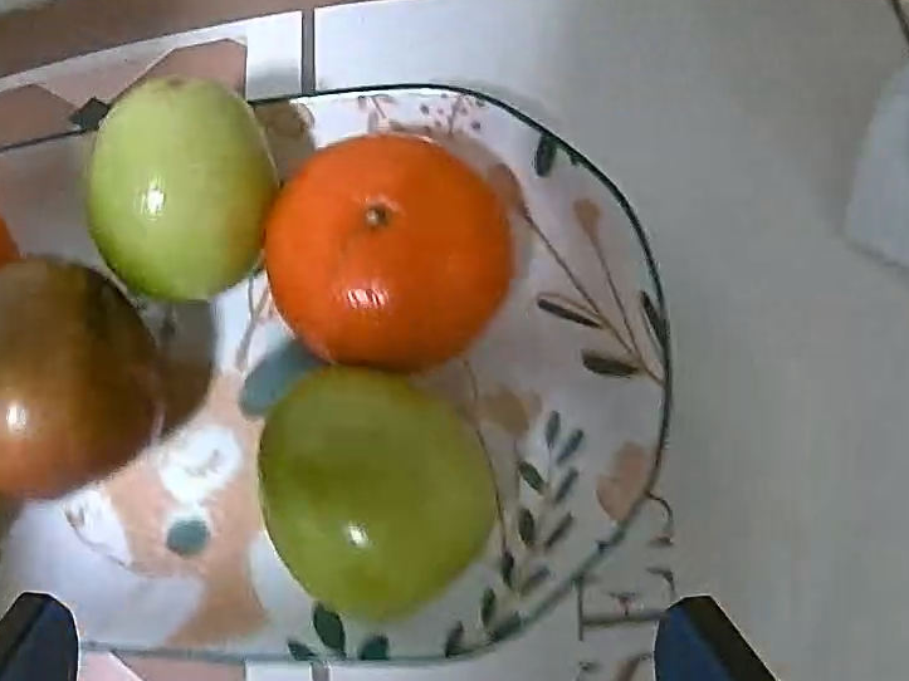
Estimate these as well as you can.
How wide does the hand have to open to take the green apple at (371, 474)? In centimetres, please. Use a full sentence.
Measured across, the green apple at (371, 474) comes to 5.6 centimeters.
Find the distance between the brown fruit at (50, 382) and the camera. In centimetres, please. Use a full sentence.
In this image, the depth of the brown fruit at (50, 382) is roughly 17.9 centimeters.
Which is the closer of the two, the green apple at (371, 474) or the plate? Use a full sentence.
In the comparison between the green apple at (371, 474) and the plate, the closer to the camera is the green apple.
